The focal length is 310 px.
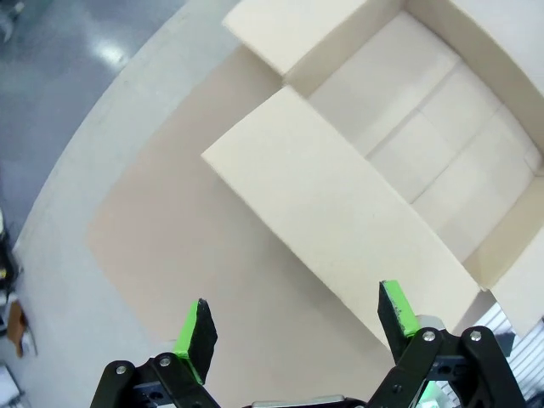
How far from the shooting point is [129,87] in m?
1.525

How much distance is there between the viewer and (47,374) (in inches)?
70.89

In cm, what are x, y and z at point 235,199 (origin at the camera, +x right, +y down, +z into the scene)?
(-5.3, -1.3, 46.6)

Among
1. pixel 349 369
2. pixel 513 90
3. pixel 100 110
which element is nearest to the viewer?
pixel 513 90

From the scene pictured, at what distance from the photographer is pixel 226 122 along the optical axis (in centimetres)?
46.7

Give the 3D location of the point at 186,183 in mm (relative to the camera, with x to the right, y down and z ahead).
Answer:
(-137, -40, 484)

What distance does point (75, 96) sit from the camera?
1.632m

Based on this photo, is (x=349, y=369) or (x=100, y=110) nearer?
(x=349, y=369)

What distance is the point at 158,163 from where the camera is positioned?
19.52 inches

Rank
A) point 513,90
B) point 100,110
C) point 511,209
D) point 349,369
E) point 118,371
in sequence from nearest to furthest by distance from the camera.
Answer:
point 118,371 → point 513,90 → point 511,209 → point 349,369 → point 100,110

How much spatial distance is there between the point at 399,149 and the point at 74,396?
2686 mm

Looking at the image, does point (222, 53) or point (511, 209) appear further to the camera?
point (222, 53)

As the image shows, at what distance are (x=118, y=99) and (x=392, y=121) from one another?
5.328ft

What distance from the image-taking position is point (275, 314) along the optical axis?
0.456m

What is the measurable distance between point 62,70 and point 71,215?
1052 mm

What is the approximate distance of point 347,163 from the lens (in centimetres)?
32.5

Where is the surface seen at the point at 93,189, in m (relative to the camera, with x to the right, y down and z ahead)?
(-1.039, -0.105, 1.589)

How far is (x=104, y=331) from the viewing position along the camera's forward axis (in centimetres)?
159.8

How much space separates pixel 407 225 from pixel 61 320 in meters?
2.258

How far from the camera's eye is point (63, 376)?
174.3 centimetres

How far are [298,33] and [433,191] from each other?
282 millimetres

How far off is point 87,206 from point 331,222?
172.6 centimetres

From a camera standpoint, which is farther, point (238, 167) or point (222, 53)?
point (222, 53)
